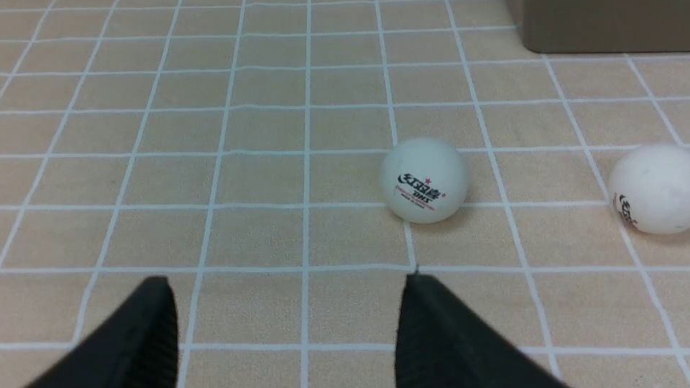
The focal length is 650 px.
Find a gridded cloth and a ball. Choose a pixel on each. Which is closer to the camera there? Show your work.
Gridded cloth: pixel (116, 111), depth ≈ 37.6 cm
Ball: pixel (422, 170), depth ≈ 28.9 cm
Depths: 28.9 < 37.6
Answer: ball
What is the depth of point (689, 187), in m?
0.272
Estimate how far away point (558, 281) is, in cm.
27.3
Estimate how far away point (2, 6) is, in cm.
47.6
